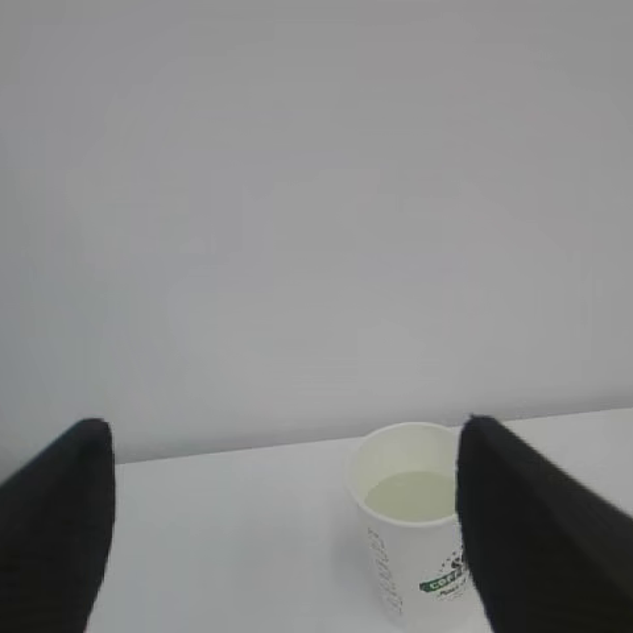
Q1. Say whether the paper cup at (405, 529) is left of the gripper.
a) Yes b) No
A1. b) No

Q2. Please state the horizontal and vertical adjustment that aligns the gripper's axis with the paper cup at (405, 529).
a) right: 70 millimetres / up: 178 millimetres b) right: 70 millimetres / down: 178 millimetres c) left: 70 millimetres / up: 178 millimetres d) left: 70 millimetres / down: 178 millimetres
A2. b) right: 70 millimetres / down: 178 millimetres

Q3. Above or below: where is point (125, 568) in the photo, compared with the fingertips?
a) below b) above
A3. a) below

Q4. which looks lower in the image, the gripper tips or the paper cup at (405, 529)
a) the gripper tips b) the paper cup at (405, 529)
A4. b) the paper cup at (405, 529)

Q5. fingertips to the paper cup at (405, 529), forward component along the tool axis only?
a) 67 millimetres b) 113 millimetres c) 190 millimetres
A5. c) 190 millimetres

